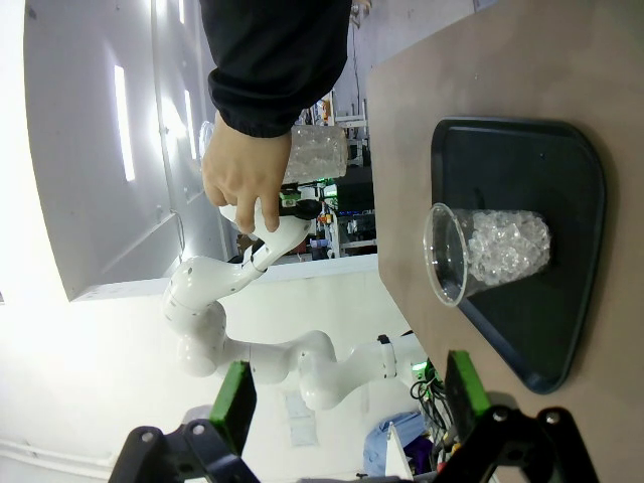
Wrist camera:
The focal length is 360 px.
If I'm looking through this camera, how far away is the tray cup seen at 488,247? (in m) Roughly is fine. -> 0.3 m
From the camera, how far is point 630,216? (in m) Roughly is fine. -> 0.2 m
Which is closer: point 33,107, point 122,252? -> point 33,107
